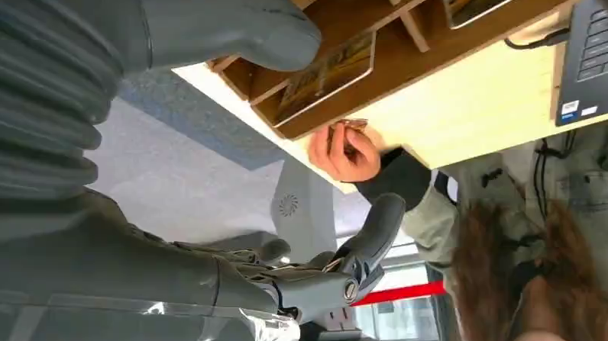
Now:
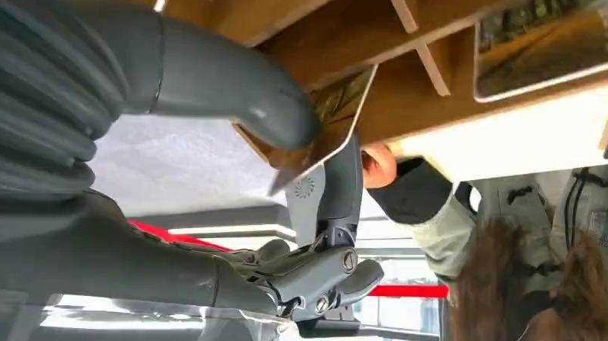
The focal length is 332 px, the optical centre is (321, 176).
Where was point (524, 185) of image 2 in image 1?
[494, 169]
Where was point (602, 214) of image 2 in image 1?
[565, 182]
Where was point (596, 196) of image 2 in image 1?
[557, 167]
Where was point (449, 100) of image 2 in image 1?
[430, 53]
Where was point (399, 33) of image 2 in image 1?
[387, 8]
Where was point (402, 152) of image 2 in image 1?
[384, 143]
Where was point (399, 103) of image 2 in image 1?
[391, 65]
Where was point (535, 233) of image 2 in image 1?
[512, 209]
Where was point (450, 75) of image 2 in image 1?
[427, 36]
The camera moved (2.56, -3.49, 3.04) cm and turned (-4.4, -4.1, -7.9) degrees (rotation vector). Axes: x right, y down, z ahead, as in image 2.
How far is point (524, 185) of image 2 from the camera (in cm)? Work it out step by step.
Match in image 1: (494, 169)
Lens distortion: small
With the camera's turn undone = (494, 169) rotated by (4.4, 4.1, 7.9) degrees = (527, 169)
Shift in y = 169 − 185 = -16 px
Pixels from centre = 169 − 176 = -7 px
Depth = (focal length × move down − pixels from centre × move ahead) / shift = (332 × (-3.49) − (-7) × 3.04) / (-16) = (-1158.68 − (-21.28)) / (-16) = -1137.4 / (-16) = 71.1 cm
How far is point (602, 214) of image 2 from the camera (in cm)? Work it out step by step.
Match in image 1: (565, 182)
Lens distortion: small
With the camera's turn undone = (565, 182) rotated by (4.4, 4.1, 7.9) degrees = (601, 193)
Shift in y = 193 − 214 = -21 px
Pixels from centre = 193 − 176 = 17 px
Depth = (focal length × move down − pixels from centre × move ahead) / shift = (332 × (-3.49) − 17 × 3.04) / (-21) = (-1158.68 − 51.68) / (-21) = -1210.36 / (-21) = 57.6 cm
